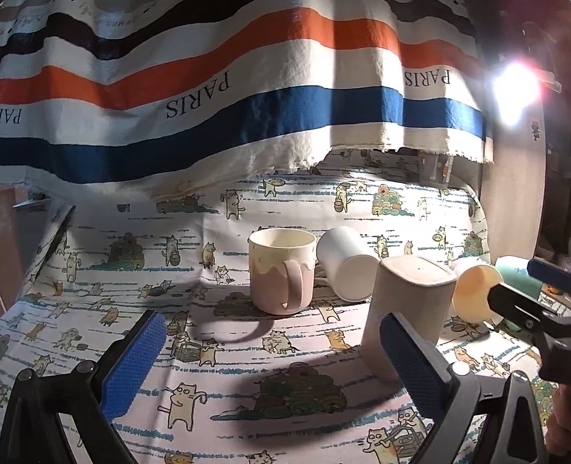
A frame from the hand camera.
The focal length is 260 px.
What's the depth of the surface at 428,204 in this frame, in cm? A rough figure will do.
48 centimetres
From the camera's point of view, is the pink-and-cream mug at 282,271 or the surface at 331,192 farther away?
the surface at 331,192
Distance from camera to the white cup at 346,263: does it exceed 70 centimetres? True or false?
false
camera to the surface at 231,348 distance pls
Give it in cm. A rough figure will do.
24 centimetres
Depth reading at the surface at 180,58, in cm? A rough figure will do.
32 centimetres
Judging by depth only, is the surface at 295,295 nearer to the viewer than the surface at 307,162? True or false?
true
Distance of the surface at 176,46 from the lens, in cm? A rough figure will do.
31 centimetres
